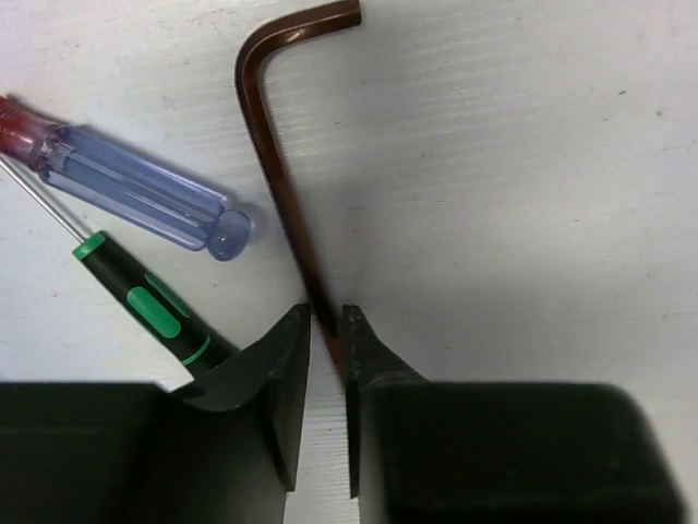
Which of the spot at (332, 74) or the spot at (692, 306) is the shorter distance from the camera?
The spot at (332, 74)

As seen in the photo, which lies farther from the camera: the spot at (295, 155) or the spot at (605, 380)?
The spot at (605, 380)

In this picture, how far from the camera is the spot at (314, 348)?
0.159 m

